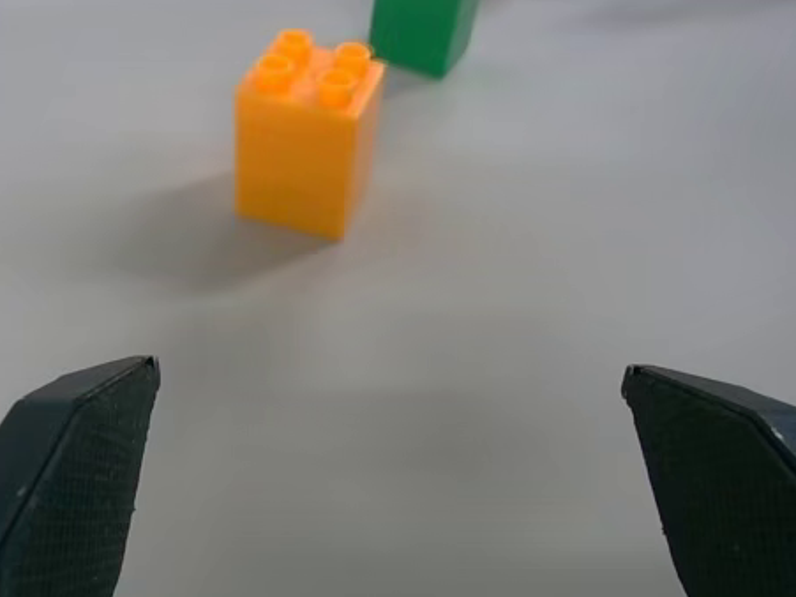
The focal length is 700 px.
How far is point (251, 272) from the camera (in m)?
0.173
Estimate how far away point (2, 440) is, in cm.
7.0
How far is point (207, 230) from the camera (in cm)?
18.2
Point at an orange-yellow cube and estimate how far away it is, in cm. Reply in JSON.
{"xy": [306, 105], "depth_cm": 16.8}
